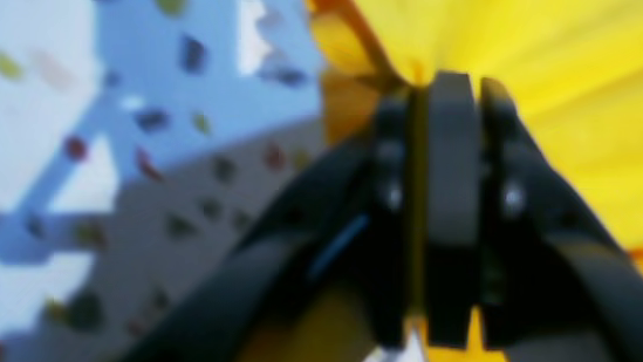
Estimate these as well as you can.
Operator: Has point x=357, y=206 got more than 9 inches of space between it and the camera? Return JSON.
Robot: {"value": false}
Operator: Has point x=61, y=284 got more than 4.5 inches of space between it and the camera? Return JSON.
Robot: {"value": true}
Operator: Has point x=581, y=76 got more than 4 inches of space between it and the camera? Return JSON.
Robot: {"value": true}
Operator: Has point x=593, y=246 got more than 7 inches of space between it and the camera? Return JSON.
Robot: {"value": false}
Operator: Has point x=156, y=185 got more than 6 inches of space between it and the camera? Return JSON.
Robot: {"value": true}
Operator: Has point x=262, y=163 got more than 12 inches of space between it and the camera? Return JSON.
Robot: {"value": false}
